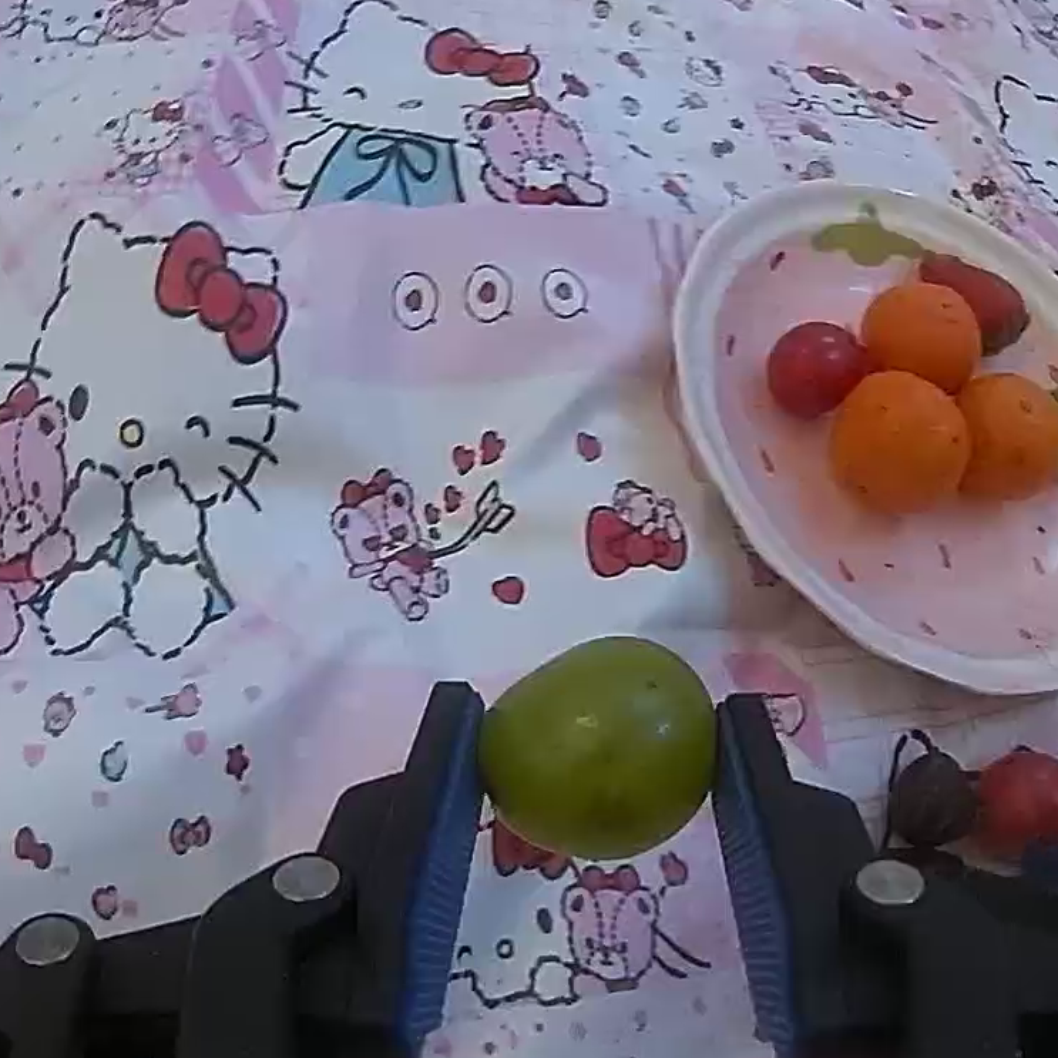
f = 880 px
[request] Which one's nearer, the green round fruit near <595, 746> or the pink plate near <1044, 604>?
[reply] It's the green round fruit.
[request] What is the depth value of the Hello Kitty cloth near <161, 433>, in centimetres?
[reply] Somewhere near 21.5 cm.
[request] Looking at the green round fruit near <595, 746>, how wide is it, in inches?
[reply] 1.3 in or so.
